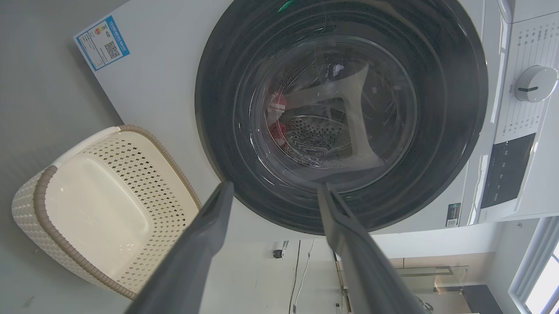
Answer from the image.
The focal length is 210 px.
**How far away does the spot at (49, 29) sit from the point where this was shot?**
From where the picture was taken, the spot at (49, 29) is about 33.9 centimetres away.

